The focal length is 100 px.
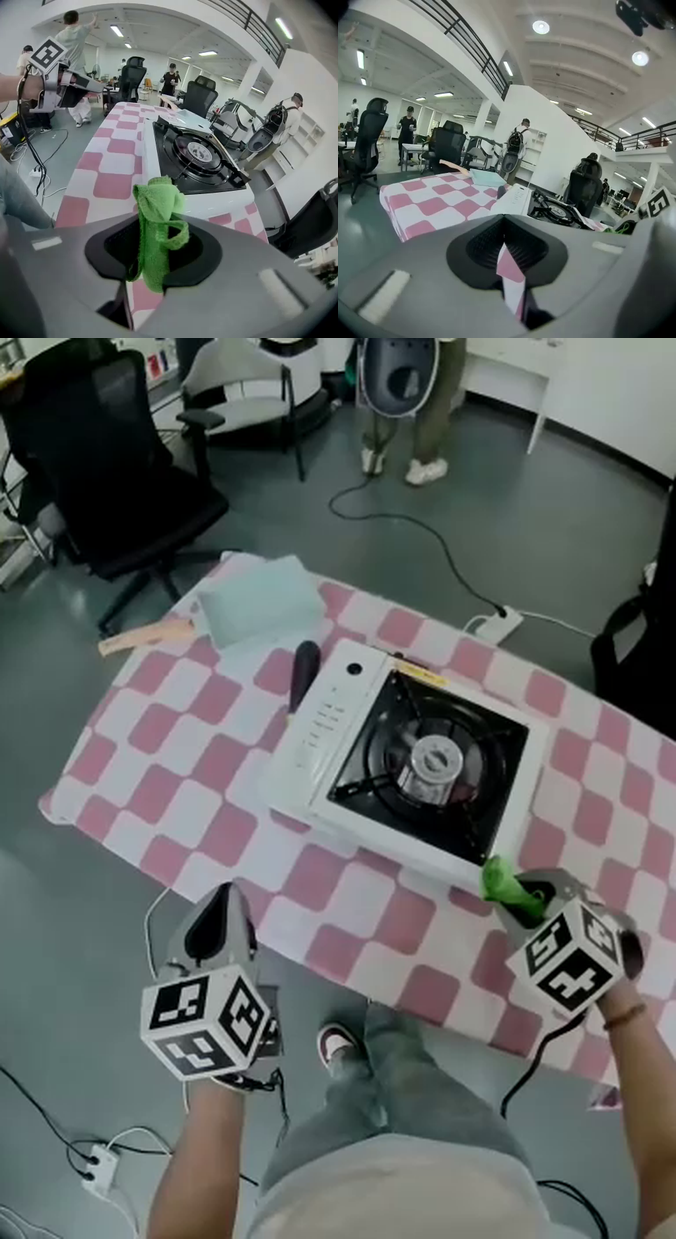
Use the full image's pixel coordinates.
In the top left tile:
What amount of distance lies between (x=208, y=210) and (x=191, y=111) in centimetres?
174.2

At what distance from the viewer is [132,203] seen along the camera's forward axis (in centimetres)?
19.1

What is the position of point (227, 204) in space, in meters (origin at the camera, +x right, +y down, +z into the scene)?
(0.111, 0.067, 0.174)

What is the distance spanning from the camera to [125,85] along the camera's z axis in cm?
113.2

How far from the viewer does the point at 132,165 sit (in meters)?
0.25

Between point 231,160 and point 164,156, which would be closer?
point 164,156

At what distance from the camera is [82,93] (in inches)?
5.87

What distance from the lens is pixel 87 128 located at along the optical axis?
51.77 inches

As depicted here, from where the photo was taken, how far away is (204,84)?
4.157 ft

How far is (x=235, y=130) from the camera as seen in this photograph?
1.75m

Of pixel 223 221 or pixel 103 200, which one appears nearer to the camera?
pixel 103 200

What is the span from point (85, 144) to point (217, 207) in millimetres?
1639

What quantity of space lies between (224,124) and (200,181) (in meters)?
2.56

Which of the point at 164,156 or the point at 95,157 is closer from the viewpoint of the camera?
the point at 164,156

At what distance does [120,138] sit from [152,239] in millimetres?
318

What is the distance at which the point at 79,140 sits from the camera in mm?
1115

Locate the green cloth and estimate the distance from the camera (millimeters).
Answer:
[157, 231], 70 millimeters

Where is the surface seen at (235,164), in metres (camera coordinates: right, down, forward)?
(0.191, -0.011, 0.264)
